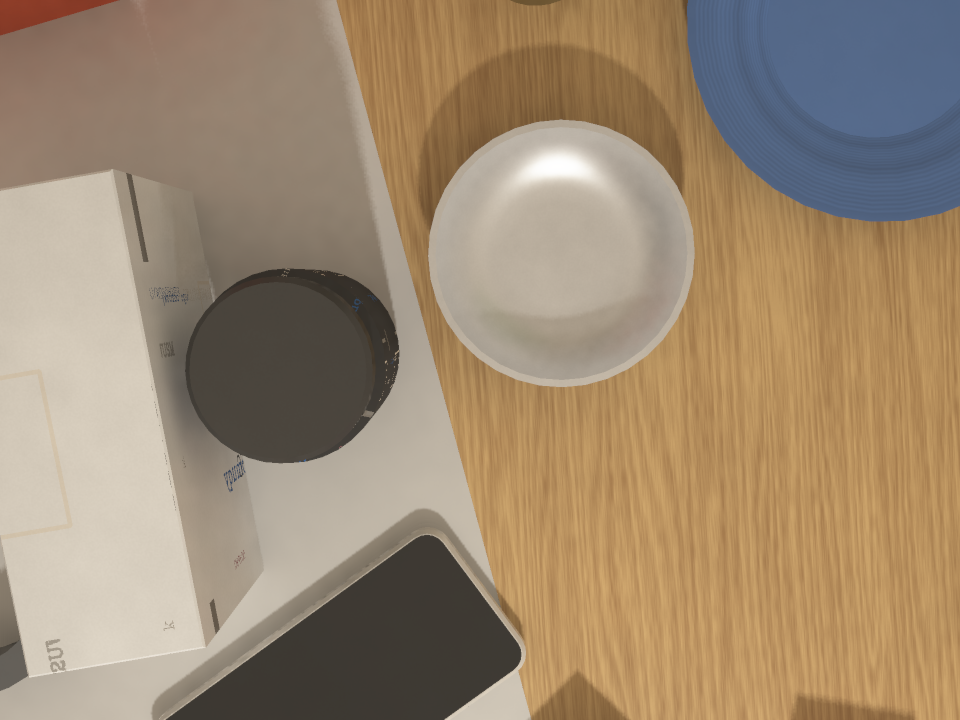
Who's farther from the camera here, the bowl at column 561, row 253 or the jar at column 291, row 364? The bowl.
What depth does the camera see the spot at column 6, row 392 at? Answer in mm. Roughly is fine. 387 millimeters.
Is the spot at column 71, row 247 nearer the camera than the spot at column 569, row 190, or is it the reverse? The spot at column 71, row 247.
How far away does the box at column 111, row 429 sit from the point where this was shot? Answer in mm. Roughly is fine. 388 millimeters.
